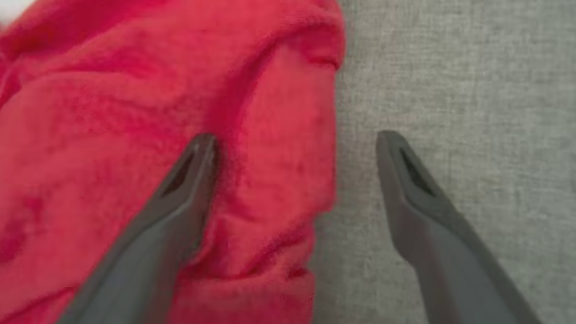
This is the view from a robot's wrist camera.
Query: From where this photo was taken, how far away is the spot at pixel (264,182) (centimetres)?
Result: About 9.6 centimetres.
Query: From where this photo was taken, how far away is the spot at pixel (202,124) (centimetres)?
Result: About 10.3 centimetres.
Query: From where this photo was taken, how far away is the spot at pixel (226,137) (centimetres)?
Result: About 10.4 centimetres.
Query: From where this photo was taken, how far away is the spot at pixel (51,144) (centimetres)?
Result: About 10.5 centimetres.
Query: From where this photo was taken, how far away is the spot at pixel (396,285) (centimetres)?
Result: About 10.1 centimetres.
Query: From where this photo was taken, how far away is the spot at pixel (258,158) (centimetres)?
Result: About 9.7 centimetres.
